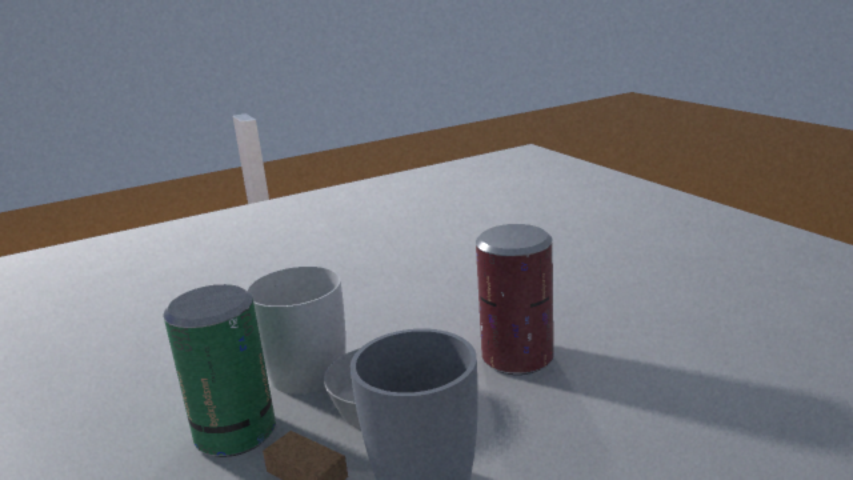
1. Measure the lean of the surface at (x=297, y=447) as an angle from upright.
90°.
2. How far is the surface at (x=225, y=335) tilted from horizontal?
90°.
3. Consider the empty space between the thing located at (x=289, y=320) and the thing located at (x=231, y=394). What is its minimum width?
2.3 cm.
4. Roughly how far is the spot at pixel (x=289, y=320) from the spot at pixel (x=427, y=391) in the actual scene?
20.3 cm.
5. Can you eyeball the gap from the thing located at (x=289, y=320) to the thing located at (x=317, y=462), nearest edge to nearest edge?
7.6 cm.
